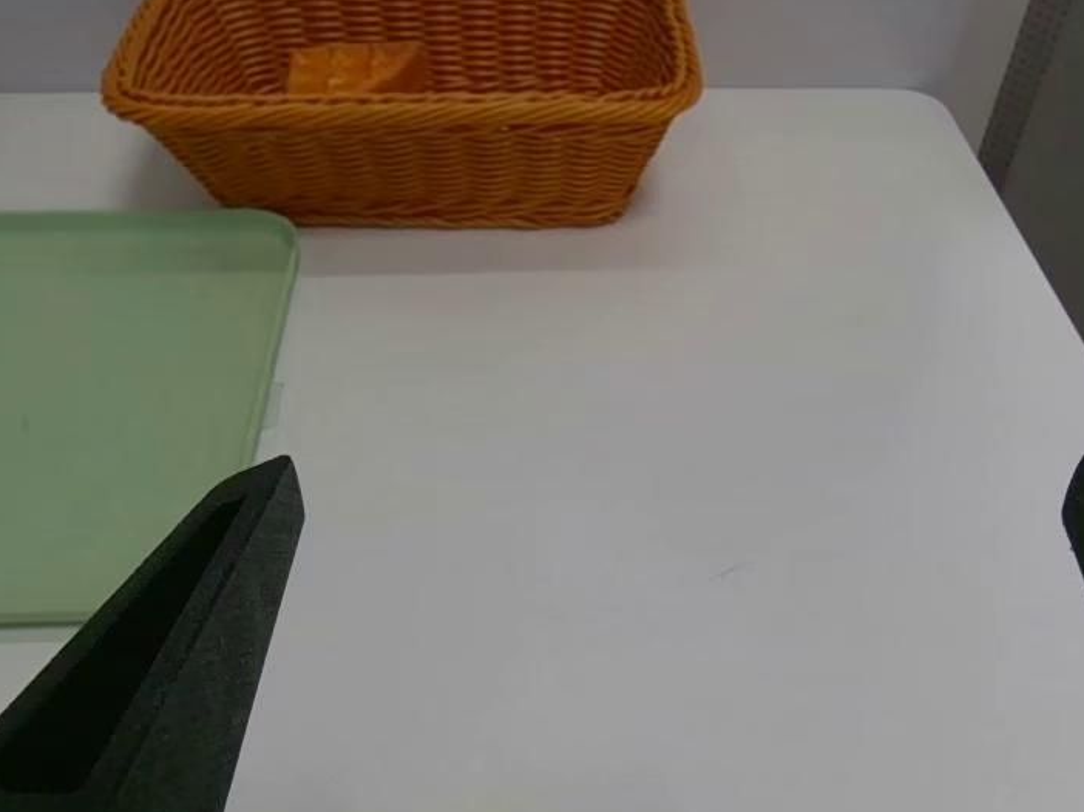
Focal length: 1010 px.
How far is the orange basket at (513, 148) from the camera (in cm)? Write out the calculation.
True size ≈ 27.9 cm
Edges: (104, 98), (697, 98)
Size in pixels = 697 − 104 = 593 px
Distance from the camera = focal length × true size / size in pixels = 1010 × 27.9 / 593 = 47.5 cm
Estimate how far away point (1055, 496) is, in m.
0.437
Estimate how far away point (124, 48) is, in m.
0.499
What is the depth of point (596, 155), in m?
0.504
